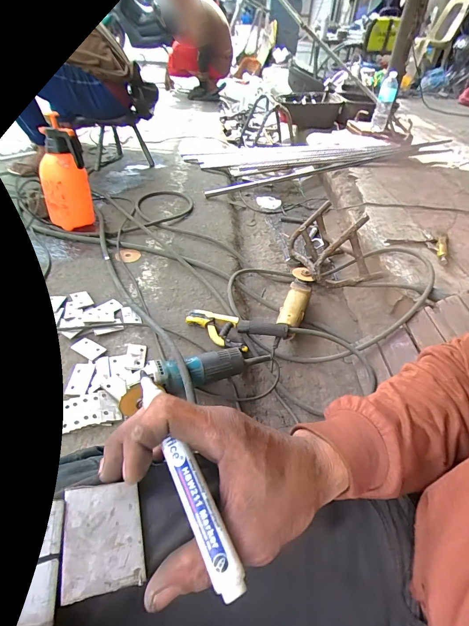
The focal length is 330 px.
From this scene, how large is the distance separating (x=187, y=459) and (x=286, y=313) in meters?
0.691

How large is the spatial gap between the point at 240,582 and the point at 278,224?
1.351 metres

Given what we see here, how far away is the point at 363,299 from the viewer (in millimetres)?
1016

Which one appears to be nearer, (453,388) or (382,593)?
(382,593)

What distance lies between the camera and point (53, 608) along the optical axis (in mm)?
152

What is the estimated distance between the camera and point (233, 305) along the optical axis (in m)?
0.905

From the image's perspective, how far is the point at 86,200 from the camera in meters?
1.071

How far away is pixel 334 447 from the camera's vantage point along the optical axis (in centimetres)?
22.8

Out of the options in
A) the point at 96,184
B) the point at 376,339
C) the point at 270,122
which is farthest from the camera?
the point at 270,122

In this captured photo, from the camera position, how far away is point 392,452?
230 mm

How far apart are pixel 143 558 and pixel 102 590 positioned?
0.075ft

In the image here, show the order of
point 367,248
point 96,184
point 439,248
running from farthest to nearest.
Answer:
point 96,184 > point 367,248 > point 439,248

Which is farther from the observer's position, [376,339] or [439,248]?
[439,248]

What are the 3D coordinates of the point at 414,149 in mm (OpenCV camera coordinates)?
(927, -839, 1698)

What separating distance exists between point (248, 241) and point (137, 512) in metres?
1.147

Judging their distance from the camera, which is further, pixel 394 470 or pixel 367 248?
pixel 367 248

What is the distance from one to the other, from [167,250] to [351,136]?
4.700 feet

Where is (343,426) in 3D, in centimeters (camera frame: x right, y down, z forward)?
(8.3, 8.7, 24.8)

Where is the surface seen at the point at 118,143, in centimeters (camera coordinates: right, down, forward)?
(-59.9, -87.5, 170.4)

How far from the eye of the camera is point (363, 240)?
1.134 m

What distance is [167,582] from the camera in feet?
0.521

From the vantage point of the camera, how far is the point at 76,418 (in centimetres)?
59.1

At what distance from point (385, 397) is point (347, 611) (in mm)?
148
